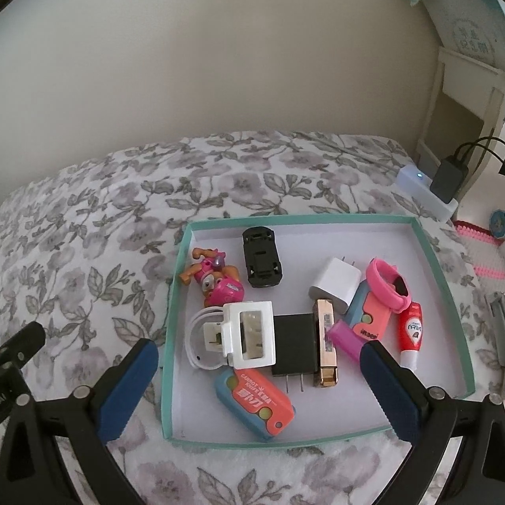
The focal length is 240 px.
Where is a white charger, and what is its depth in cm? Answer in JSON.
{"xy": [336, 284], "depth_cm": 22.5}
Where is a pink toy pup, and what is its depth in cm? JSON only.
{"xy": [220, 284], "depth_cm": 21.5}
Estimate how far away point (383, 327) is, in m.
0.206
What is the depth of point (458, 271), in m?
0.256
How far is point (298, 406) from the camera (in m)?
0.190
